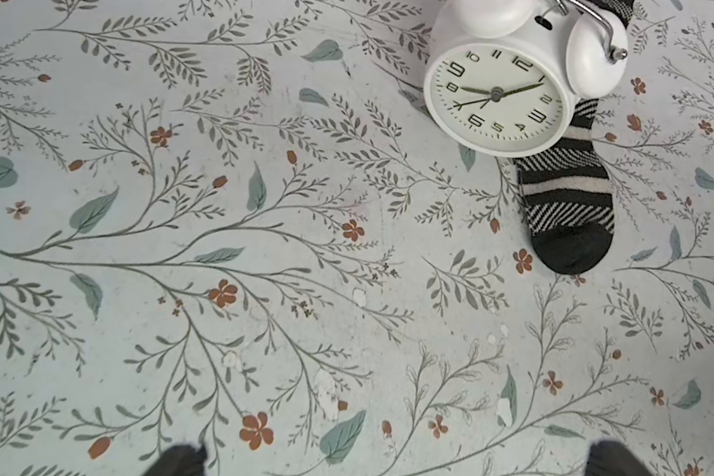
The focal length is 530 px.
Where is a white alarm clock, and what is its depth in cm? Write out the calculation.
Position in the image: (521, 56)
Edge pixels: (436, 21), (576, 100)
Size in the image = sqrt((576 - 436)^2 + (100 - 21)^2) = 161 px
Actual size ≈ 10.1 cm
Distance = focal length * actual size / size in the image = 530 * 10.1 / 161 = 33.2 cm
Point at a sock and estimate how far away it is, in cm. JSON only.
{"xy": [563, 174], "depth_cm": 40.8}
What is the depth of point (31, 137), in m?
0.318
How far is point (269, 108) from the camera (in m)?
0.369
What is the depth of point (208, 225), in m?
0.329
